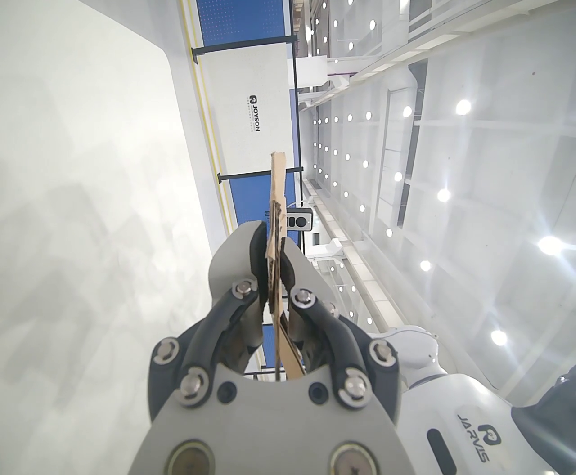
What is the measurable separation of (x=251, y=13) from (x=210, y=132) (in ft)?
4.27

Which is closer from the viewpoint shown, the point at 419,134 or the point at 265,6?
the point at 265,6

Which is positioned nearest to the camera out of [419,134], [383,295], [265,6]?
[265,6]

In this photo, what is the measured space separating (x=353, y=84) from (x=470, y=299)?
5.80 m

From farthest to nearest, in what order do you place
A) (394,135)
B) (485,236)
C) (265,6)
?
(394,135), (485,236), (265,6)

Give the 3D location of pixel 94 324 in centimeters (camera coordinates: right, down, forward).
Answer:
(-20.1, 9.2, 22.8)

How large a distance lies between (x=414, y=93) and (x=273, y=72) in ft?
11.68

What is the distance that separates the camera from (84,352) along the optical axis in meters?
0.21

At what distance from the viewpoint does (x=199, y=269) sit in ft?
1.86

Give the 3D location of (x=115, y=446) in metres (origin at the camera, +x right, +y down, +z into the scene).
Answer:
(-0.191, 0.246, 0.231)

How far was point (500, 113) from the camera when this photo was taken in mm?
2845

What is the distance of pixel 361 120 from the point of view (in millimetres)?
5955

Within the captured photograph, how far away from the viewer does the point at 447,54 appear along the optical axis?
341.1 centimetres

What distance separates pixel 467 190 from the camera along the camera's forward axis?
3.52m

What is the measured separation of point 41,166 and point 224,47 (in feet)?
9.83

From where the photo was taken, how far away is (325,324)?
0.252 feet

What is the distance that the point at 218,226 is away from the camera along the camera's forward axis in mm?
2855

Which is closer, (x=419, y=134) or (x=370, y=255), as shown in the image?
(x=419, y=134)

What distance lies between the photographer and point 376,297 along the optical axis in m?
5.55

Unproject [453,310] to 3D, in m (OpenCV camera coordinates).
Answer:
(3.426, 1.320, 3.967)

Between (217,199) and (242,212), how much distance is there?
1.601 ft

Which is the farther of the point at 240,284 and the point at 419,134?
the point at 419,134

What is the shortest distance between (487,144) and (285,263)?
4.70 meters
